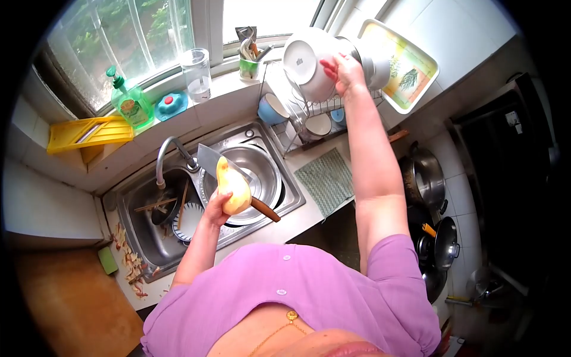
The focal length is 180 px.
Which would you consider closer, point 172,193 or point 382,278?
point 382,278

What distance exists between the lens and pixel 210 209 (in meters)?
0.425

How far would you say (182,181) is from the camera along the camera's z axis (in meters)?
0.759

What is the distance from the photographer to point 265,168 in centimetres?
74.7

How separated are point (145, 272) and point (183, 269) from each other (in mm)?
358

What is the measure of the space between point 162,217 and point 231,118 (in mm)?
545

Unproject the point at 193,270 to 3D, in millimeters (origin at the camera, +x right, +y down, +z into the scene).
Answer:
(-220, 200, 379)

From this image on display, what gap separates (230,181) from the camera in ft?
1.468

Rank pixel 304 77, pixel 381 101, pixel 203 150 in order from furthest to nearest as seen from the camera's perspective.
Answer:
pixel 381 101, pixel 203 150, pixel 304 77

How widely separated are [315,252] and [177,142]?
1.579 ft

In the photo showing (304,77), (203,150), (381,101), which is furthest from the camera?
(381,101)

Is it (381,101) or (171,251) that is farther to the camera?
(171,251)

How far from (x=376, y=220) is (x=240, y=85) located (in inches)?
23.61

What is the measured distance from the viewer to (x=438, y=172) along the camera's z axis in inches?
28.67

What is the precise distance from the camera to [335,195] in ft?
2.460

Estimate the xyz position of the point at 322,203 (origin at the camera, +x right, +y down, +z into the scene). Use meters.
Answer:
(0.163, 0.060, 0.731)

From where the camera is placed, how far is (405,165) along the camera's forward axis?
725 mm

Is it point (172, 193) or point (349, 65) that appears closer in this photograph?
point (349, 65)

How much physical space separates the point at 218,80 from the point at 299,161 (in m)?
0.452

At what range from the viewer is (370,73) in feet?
1.407

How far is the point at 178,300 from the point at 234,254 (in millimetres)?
157

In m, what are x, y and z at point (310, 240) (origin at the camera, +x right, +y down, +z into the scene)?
(0.196, 0.362, 1.228)

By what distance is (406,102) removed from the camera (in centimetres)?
49.2
